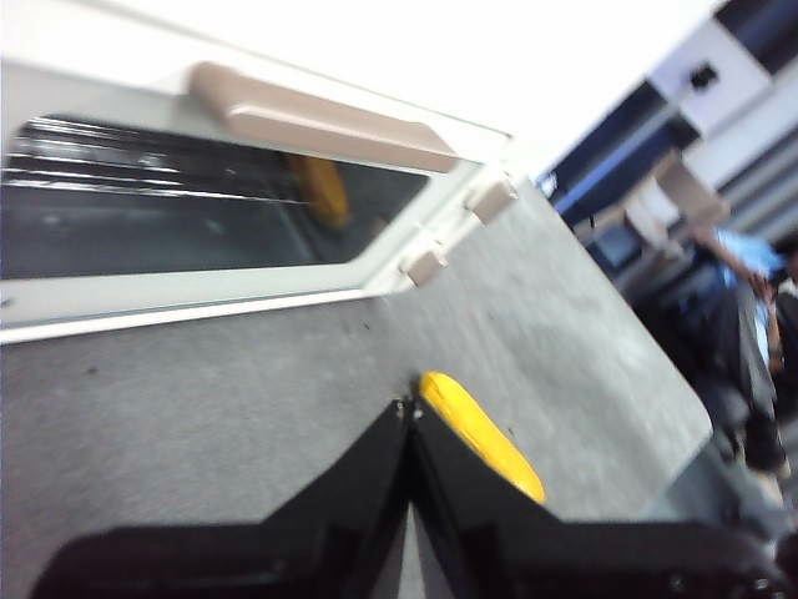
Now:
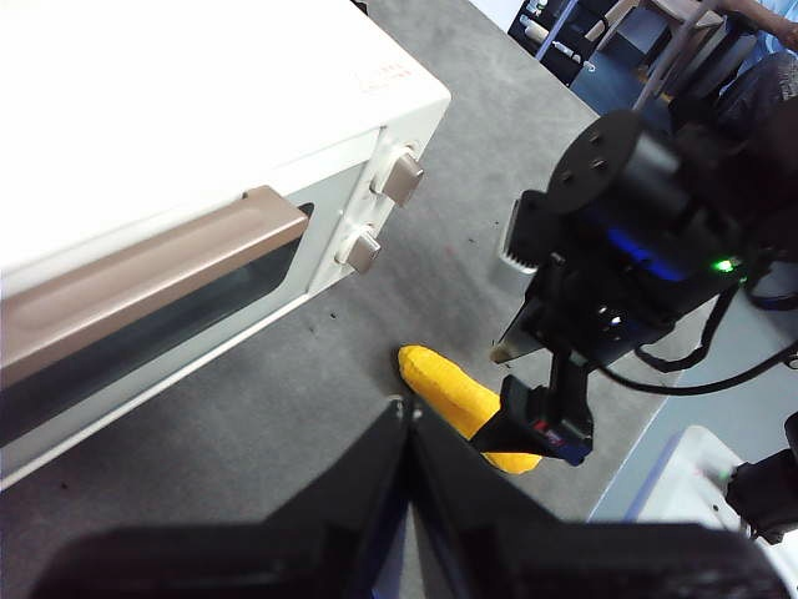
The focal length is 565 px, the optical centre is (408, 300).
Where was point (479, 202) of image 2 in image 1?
[500, 291]
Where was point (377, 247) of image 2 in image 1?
[443, 263]
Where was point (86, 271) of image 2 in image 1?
[304, 99]
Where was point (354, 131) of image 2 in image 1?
[492, 125]
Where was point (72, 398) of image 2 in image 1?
[163, 267]
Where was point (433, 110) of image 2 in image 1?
[539, 149]
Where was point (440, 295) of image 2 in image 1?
[460, 349]
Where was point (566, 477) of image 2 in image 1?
hidden
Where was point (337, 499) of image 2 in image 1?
on the gripper
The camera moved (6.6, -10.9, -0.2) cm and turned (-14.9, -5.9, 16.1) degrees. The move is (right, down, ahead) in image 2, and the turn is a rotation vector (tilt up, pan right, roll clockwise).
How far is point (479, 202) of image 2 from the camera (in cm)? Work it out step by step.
In image 1: (500, 291)
Lens distortion: small
With the camera's turn undone = (500, 291) rotated by (14.9, 5.9, -16.1) degrees = (538, 104)
Disparity in y = 104 - 202 = -98 px
Pixels from centre = 104 - 300 = -196 px
Depth = (focal length · move down - pixels from centre · move ahead) / disparity = (565 · (-10.9) - (-196) · (-0.2)) / (-98) = (-6158.5 - 39.2) / (-98) = -6197.7 / (-98) = 63.2 cm
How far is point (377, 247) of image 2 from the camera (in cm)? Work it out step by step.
In image 1: (443, 263)
Lens distortion: small
With the camera's turn undone = (443, 263) rotated by (14.9, 5.9, -16.1) degrees = (471, 92)
Disparity in y = 92 - 247 = -155 px
Pixels from centre = 92 - 300 = -208 px
Depth = (focal length · move down - pixels from centre · move ahead) / disparity = (565 · (-10.9) - (-208) · (-0.2)) / (-155) = (-6158.5 - 41.6) / (-155) = -6200.1 / (-155) = 40.0 cm
